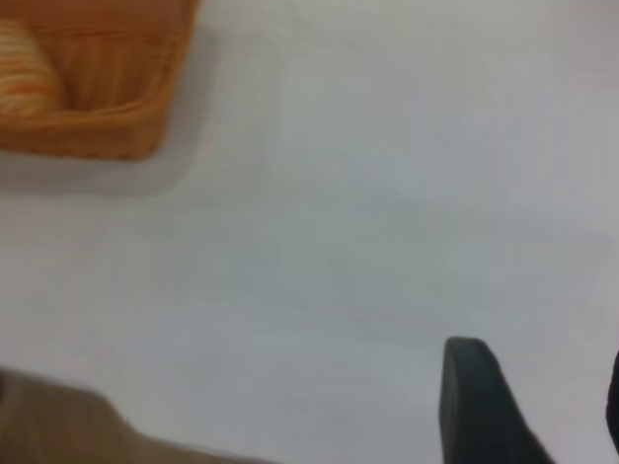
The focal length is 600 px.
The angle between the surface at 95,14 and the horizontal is 63 deg.
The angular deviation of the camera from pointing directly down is 29 deg.
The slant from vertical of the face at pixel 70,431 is 88 deg.
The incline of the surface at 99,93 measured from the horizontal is 1 deg.
